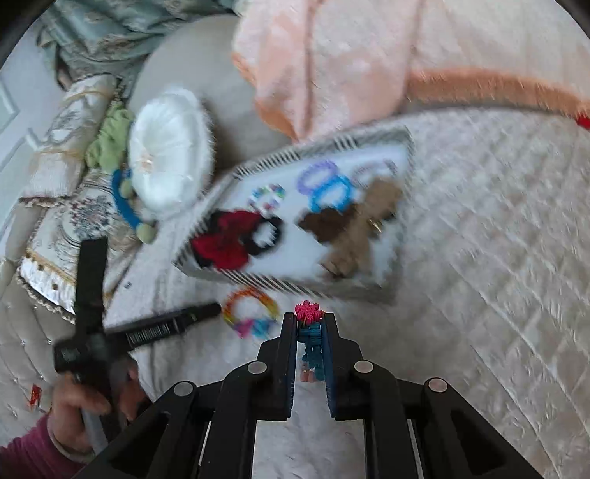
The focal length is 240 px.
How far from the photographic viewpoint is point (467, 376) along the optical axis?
0.347ft

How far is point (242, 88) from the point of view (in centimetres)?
48.7

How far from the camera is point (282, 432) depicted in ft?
0.460

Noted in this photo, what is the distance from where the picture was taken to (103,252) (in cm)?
15.2

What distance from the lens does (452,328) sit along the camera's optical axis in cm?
13.4

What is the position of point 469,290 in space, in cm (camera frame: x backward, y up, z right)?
(-14.5, -3.6, 13.2)

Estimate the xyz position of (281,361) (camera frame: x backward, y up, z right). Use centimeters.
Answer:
(-7.9, -4.4, -0.5)

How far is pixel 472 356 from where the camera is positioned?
113 mm

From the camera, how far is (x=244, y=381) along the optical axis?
0.219ft

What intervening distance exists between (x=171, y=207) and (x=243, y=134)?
0.912 feet

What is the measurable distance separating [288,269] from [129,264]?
2.139 ft

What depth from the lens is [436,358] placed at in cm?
12.7

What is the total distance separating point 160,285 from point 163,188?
11.24 inches

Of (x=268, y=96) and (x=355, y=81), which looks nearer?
(x=355, y=81)

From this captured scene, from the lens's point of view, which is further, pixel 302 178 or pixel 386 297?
pixel 302 178

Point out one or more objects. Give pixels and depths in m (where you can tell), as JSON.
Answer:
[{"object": "colourful flower bracelet", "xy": [311, 346]}, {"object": "tray", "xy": [286, 283], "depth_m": 0.208}]

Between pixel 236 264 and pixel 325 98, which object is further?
pixel 325 98

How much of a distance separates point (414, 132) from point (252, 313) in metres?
0.344
